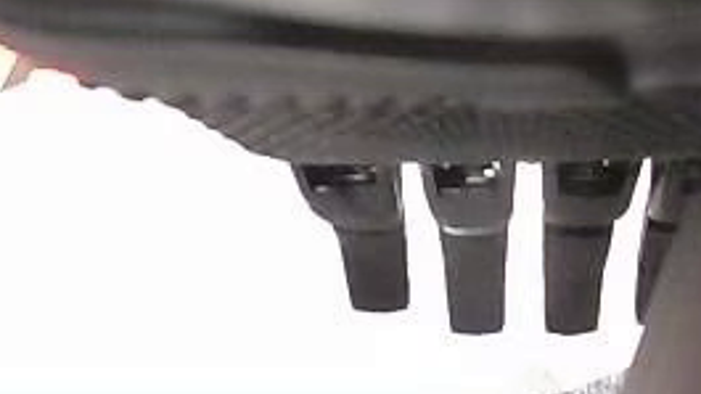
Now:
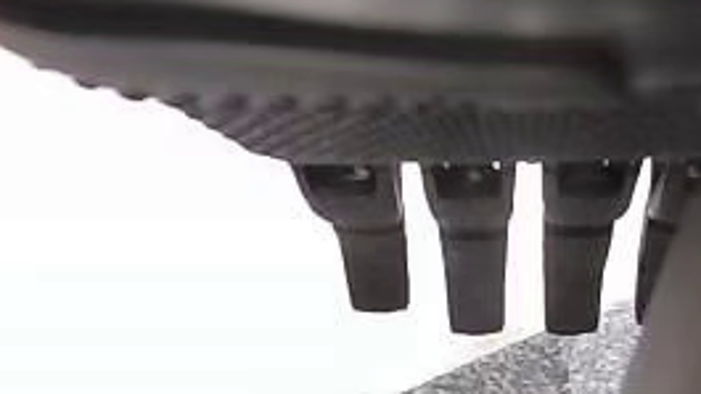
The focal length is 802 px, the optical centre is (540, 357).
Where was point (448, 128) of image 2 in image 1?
on the gripper
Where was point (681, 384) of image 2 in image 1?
on the gripper
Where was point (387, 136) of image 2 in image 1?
on the gripper
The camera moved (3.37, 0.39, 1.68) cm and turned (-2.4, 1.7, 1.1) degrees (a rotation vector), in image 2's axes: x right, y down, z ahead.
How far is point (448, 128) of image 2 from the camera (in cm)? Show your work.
Match in image 1: it moves with the camera, so can't triangulate
Depth by eye ~ 7.2 cm
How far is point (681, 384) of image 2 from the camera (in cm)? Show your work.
Match in image 1: it moves with the camera, so can't triangulate
Depth by eye ~ 5.5 cm
